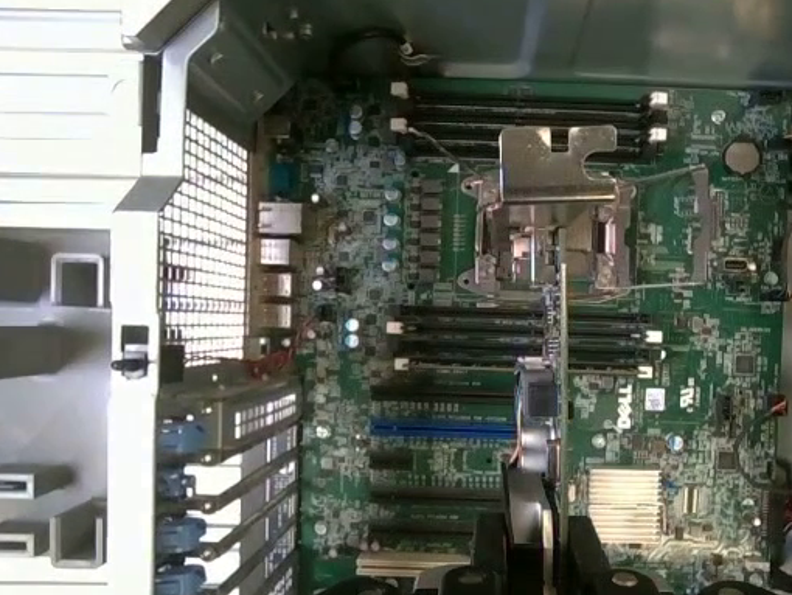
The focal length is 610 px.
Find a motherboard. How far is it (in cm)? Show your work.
Position in the image: (418, 322)
Opposite edges: (298, 337), (780, 337)
Apparent size = 780 - 298 = 482 px
Real size: about 28.3 cm
Distance from the camera = focal length * real size / apparent size = 610 * 28.3 / 482 = 35.8 cm
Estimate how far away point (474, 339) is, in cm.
35.8
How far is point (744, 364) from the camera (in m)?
0.359
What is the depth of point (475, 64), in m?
0.347
